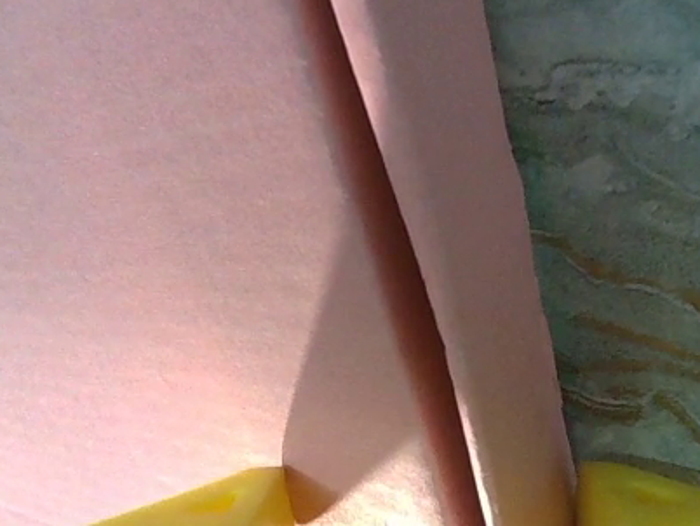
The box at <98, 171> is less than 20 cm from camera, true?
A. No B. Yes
B. Yes
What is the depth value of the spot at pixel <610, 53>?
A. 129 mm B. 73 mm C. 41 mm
B. 73 mm
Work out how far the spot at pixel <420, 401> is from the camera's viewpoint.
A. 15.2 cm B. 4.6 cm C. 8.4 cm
C. 8.4 cm
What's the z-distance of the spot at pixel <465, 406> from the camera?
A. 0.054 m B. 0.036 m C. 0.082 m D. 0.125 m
C. 0.082 m
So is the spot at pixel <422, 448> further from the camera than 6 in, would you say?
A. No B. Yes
A. No
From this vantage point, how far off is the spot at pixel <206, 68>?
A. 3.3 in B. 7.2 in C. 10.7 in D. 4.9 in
A. 3.3 in
